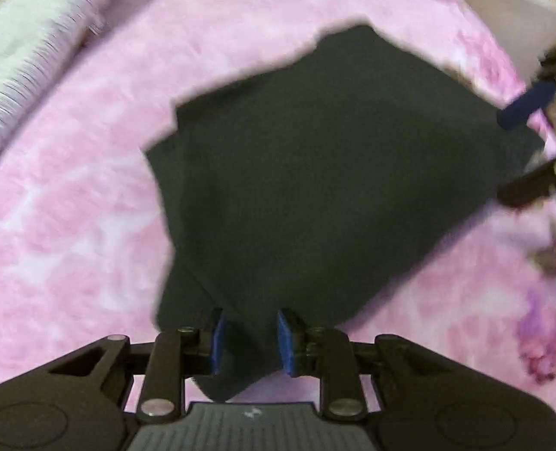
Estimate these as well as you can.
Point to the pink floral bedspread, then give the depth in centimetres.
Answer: (42, 221), 28.8 centimetres
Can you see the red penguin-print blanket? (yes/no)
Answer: No
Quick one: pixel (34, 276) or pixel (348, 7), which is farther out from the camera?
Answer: Pixel (348, 7)
